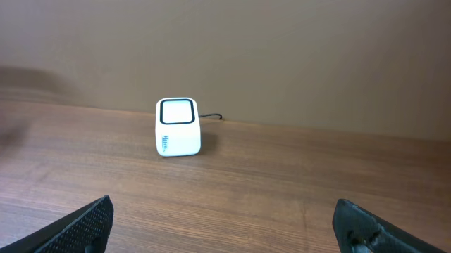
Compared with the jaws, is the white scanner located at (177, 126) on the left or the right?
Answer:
Pretty sure it's left.
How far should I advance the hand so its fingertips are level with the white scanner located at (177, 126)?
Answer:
Close to 34.5 centimetres.
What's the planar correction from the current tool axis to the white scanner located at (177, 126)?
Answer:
Go 9.3 centimetres left and 12.0 centimetres down.
